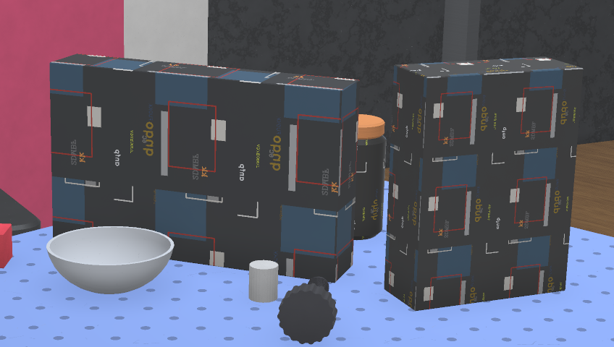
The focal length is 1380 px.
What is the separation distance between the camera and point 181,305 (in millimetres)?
1230

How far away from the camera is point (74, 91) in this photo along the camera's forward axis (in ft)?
4.398

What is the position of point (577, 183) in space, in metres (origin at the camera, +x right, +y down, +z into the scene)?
(0.842, 0.033, 4.297)

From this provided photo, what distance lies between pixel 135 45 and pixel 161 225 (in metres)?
2.436

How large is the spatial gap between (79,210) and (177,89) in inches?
6.65

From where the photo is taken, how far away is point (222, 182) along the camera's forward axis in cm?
131.2

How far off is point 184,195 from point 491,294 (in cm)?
30.7

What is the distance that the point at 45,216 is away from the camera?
3.231 metres

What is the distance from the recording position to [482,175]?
1225 mm

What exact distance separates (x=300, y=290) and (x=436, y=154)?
0.175m

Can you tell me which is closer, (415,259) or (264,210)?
(415,259)

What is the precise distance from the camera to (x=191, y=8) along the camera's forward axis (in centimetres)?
385.6

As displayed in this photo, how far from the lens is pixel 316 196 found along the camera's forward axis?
1283mm

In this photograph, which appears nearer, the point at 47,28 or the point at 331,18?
the point at 47,28

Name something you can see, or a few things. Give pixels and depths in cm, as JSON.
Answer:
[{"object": "bolt", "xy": [308, 311], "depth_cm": 114.1}, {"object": "bowl", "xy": [110, 251], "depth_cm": 131.6}]

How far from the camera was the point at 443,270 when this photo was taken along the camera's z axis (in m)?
1.233

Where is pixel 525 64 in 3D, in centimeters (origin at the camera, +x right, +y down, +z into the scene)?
(19.8, -9.9, 124.9)

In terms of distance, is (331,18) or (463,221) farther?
(331,18)
